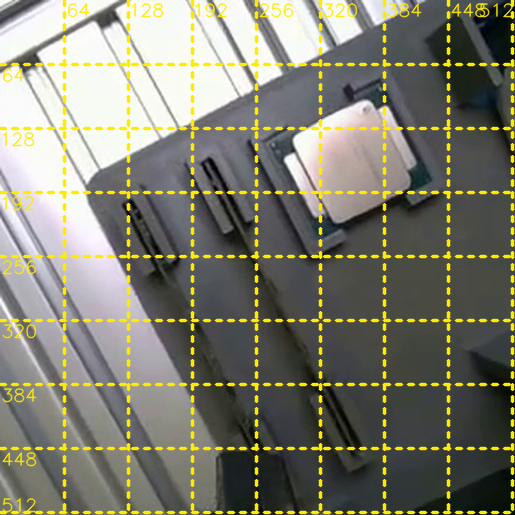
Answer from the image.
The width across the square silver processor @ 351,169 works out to 1.9 inches.
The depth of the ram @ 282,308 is 11.9 inches.
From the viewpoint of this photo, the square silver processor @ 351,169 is 11.3 inches away.
